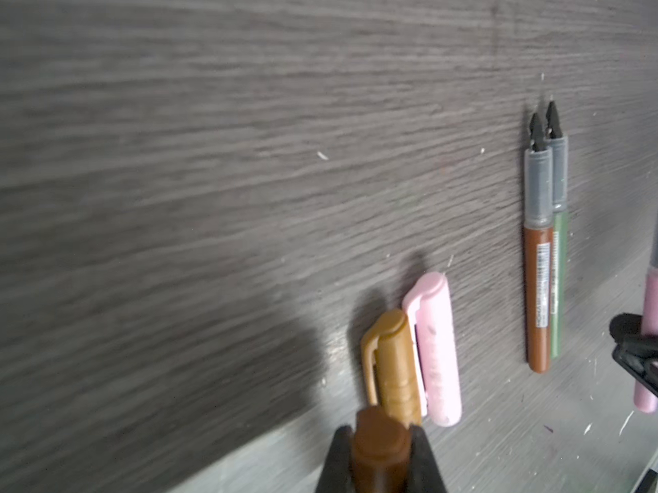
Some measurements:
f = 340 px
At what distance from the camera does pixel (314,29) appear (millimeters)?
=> 84
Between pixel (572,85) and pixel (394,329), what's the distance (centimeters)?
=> 13.4
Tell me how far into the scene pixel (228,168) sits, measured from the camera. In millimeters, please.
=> 81
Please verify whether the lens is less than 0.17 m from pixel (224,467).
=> yep
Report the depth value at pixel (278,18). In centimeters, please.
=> 8.0
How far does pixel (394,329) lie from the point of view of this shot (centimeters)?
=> 10.3
